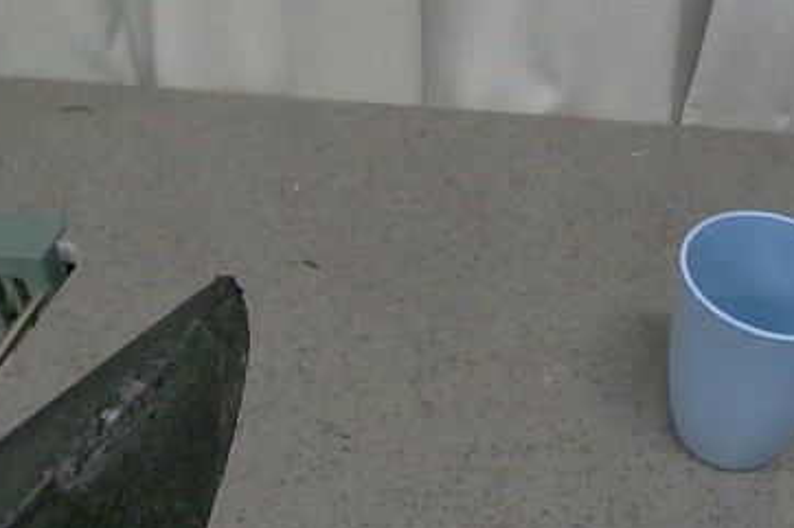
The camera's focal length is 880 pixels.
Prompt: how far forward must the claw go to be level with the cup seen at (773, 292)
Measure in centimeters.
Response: 24.9 centimeters.

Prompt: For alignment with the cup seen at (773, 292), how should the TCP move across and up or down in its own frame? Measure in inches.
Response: Right by 4.3 inches, down by 7.9 inches.

